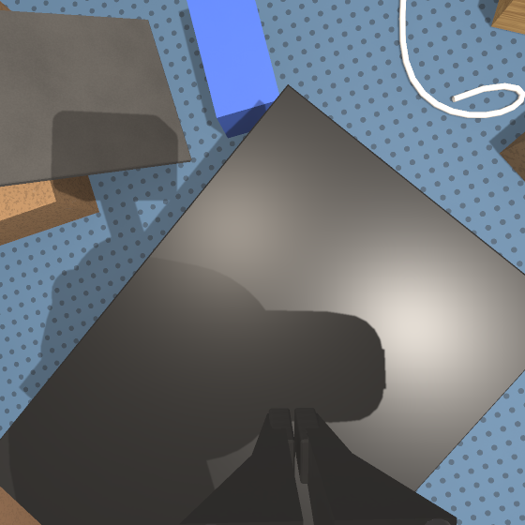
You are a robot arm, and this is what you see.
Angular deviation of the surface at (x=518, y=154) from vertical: 0°
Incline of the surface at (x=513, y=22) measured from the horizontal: 90°
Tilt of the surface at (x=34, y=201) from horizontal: 0°
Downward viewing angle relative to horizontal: 85°
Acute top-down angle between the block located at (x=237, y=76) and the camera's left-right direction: 76°
